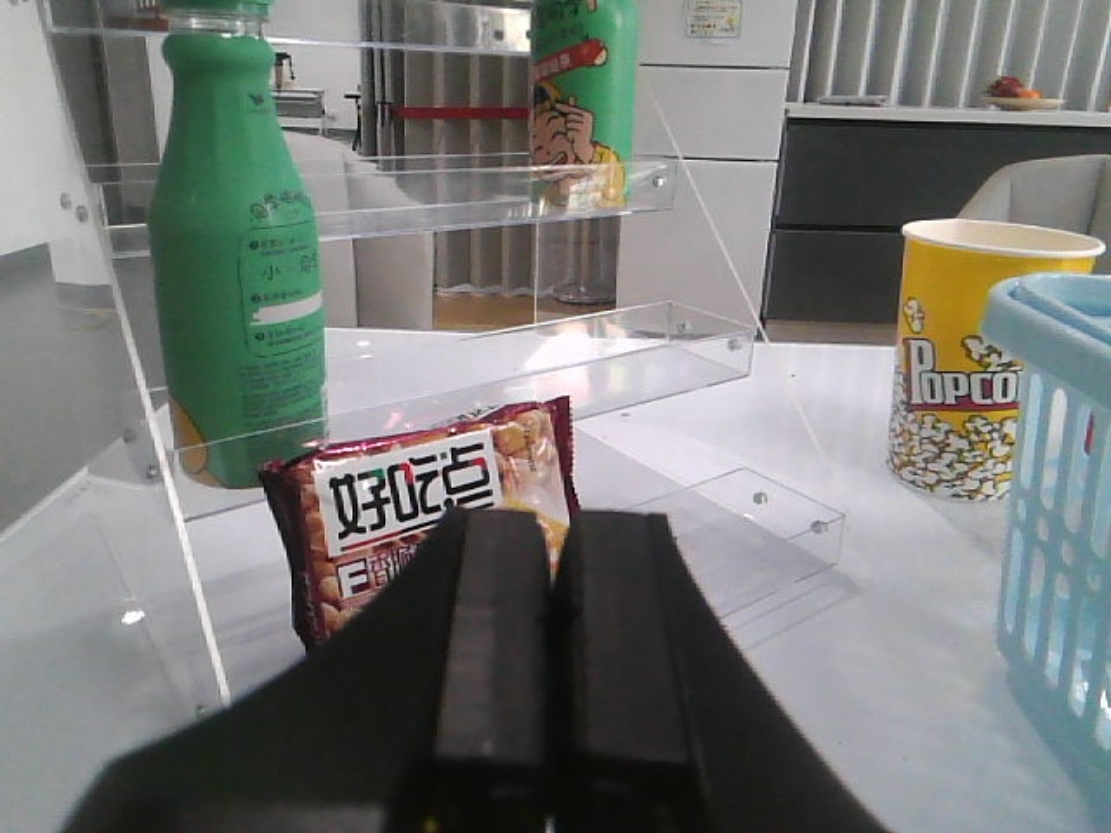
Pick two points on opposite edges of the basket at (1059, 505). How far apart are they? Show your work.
Real size ≈ 20.5 cm
Opposite edges: (1046, 273), (1046, 738)
Size in pixels = 738 - 273 = 465 px
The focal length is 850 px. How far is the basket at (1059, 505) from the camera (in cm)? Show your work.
Depth = focal length · real size / size in pixels = 850 · 20.5 / 465 = 37.5 cm
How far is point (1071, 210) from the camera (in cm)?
160.7
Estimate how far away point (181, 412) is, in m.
0.356
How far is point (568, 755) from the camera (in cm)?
7.0
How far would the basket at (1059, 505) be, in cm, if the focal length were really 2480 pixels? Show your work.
Depth = focal length · real size / size in pixels = 2480 · 20.5 / 465 = 109.3 cm
